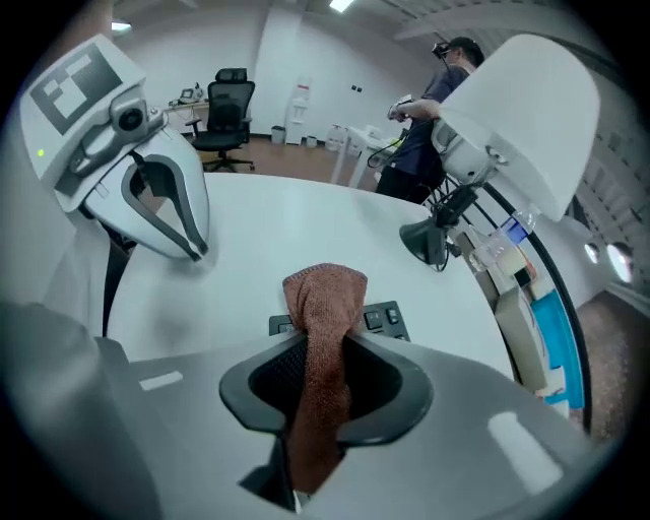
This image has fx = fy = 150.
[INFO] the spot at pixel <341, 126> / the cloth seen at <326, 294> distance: 357 centimeters
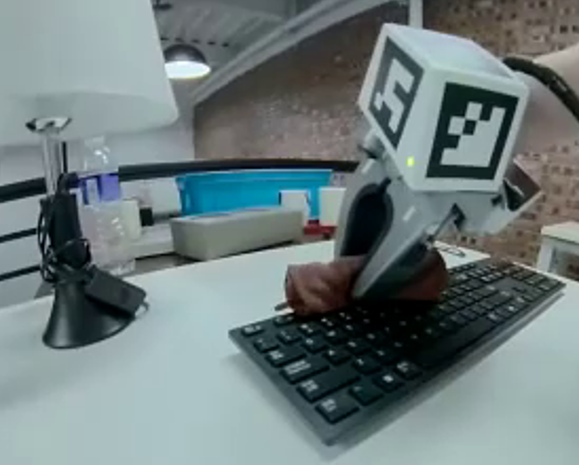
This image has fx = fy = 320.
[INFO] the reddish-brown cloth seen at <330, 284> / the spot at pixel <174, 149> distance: 658 centimeters
